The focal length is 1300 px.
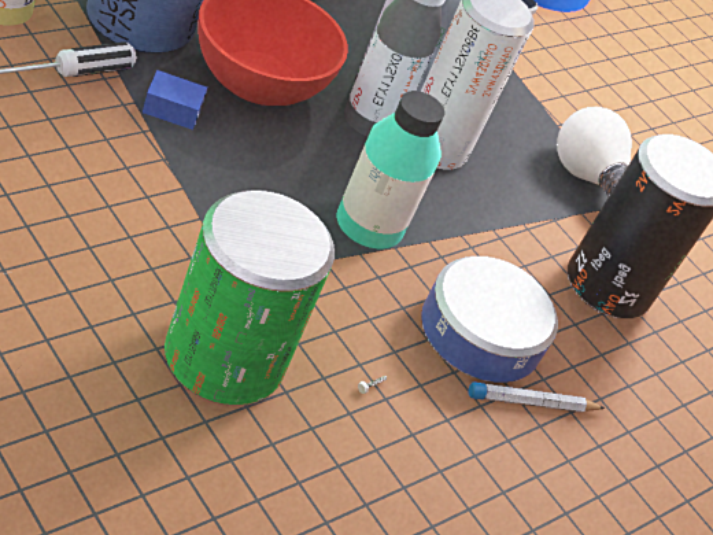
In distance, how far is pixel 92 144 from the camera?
87.1 cm

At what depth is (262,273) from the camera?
0.682 m

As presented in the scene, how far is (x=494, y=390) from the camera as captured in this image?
0.818 metres

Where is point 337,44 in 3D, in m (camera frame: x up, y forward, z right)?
(0.165, 0.964, -0.014)

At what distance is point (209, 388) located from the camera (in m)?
0.742

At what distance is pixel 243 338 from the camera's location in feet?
2.328

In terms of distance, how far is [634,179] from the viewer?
851mm

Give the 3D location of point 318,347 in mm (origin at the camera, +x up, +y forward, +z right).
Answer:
(-50, 810, -23)

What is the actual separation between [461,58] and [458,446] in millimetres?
275

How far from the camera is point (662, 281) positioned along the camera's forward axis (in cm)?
89.1

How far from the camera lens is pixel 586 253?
2.959 feet

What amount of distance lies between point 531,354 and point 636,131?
34.0 cm

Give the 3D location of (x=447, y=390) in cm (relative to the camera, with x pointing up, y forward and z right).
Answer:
(-7.7, 81.9, 5.7)

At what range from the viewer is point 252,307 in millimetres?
692
